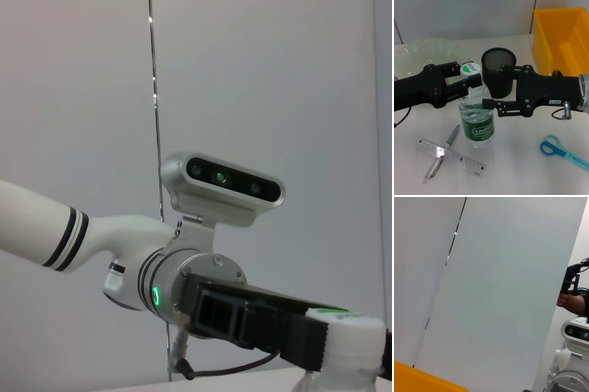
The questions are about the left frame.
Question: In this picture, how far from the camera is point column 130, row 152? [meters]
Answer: approx. 0.767 m

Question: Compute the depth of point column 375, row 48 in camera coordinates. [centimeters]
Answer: approx. 83.4 cm

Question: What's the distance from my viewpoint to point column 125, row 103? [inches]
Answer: approx. 30.1 in

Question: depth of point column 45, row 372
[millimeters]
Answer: approx. 753 mm

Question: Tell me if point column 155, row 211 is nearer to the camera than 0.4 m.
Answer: no

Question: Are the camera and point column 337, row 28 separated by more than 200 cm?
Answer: no

